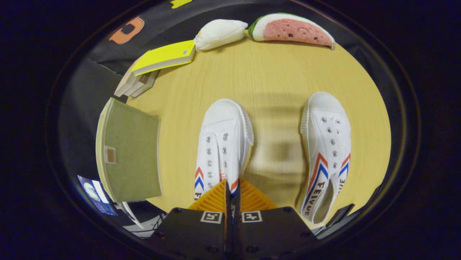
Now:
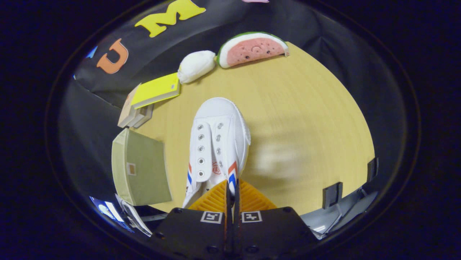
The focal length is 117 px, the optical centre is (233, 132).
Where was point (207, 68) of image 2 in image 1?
[235, 36]
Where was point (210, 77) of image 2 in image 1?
[235, 48]
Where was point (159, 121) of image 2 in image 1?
[160, 92]
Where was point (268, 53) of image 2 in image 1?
[315, 40]
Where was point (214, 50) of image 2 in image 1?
[247, 21]
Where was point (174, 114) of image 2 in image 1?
[180, 85]
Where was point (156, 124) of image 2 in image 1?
[156, 95]
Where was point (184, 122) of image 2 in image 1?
[190, 97]
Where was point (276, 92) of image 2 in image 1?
[323, 84]
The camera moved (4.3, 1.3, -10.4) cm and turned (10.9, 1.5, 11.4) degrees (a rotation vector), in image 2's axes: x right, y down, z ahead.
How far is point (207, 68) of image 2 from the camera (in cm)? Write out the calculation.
Match in image 1: (235, 36)
Lens distortion: too large to triangulate
Depth ≈ 38.9 cm
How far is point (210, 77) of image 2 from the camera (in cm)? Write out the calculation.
Match in image 1: (235, 48)
Lens distortion: too large to triangulate
Depth ≈ 43.3 cm
